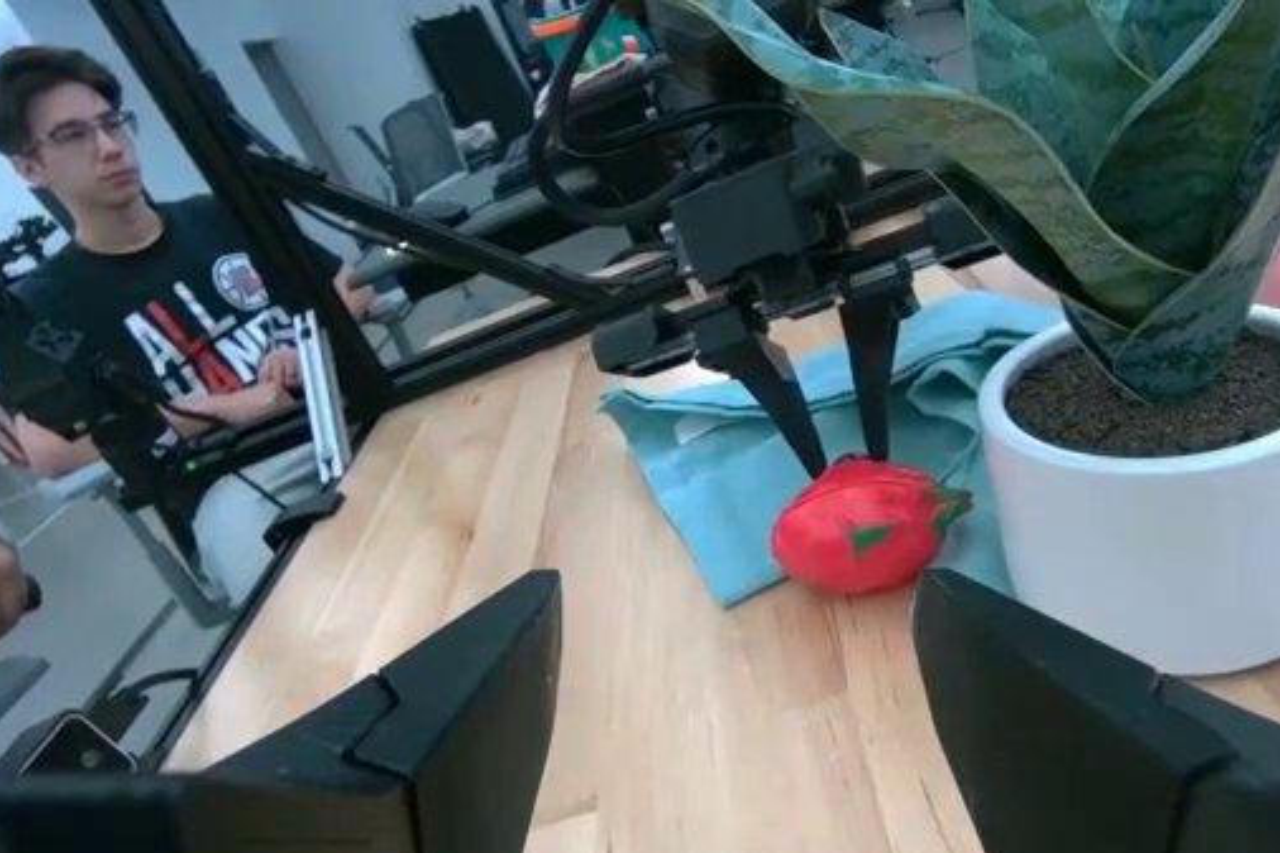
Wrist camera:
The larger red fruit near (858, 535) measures 2 in across.
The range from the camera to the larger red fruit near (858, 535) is 12 in.
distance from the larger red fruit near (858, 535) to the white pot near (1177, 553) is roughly 4 in
